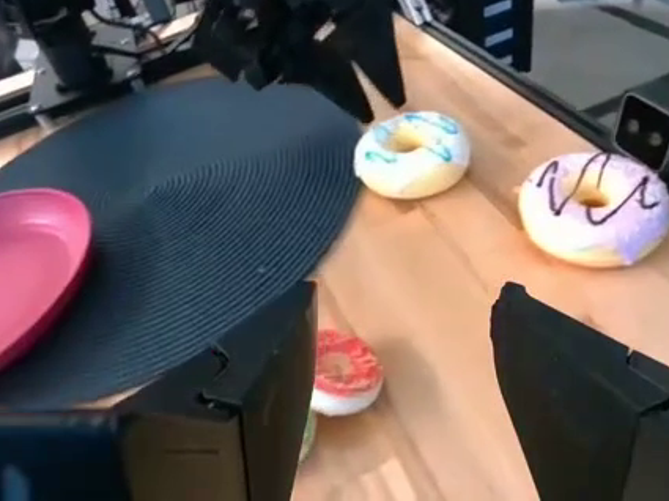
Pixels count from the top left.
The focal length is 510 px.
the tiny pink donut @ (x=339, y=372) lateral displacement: 0.9 inches to the left
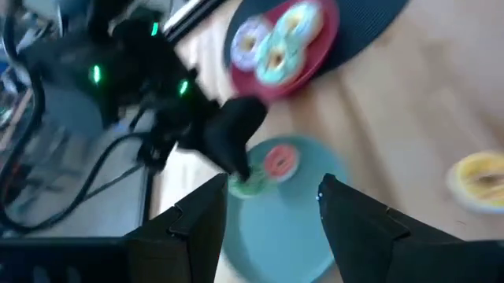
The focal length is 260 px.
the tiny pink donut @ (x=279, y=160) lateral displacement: 0.9 inches to the right
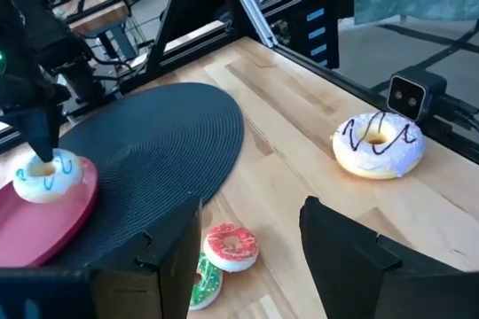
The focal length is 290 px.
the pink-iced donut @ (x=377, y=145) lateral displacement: 5.3 inches to the right
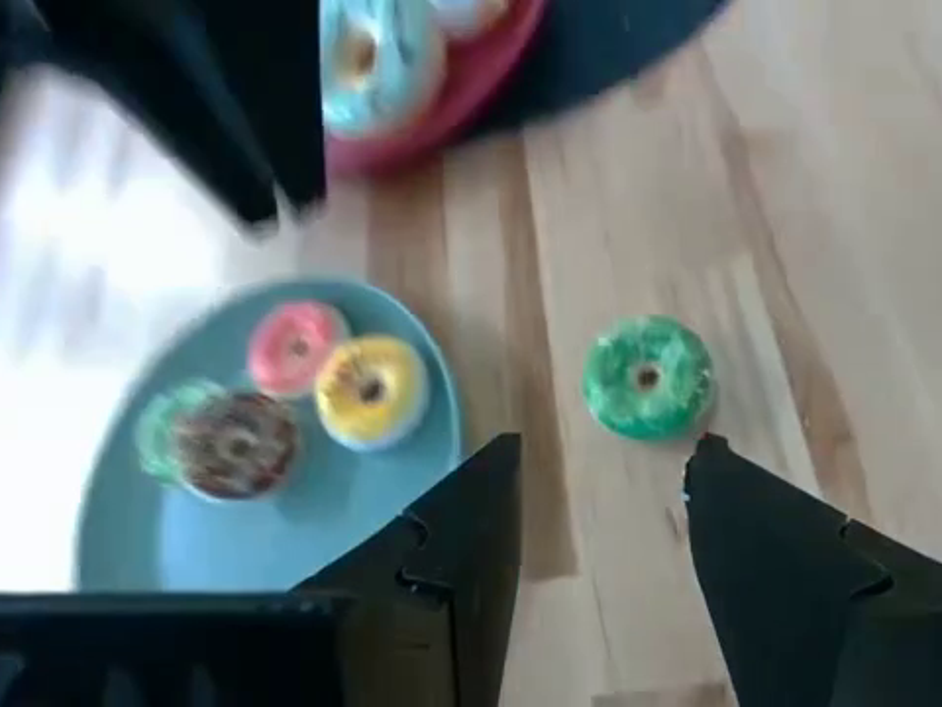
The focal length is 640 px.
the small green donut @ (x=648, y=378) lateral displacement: 0.9 inches to the right
